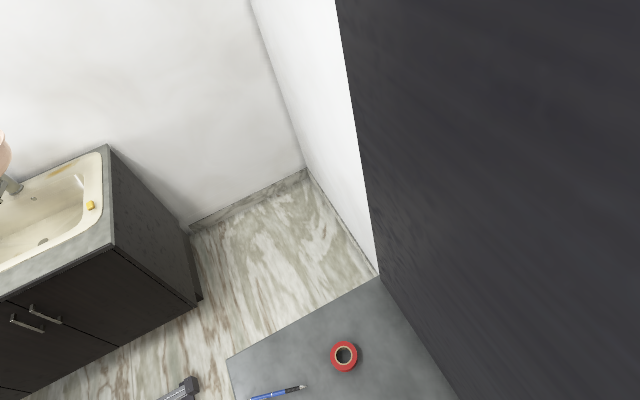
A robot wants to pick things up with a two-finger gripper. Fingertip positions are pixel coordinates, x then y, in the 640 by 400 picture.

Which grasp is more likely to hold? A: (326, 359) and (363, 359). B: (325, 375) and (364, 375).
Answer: A

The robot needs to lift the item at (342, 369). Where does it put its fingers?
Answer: [[328, 368], [359, 346]]

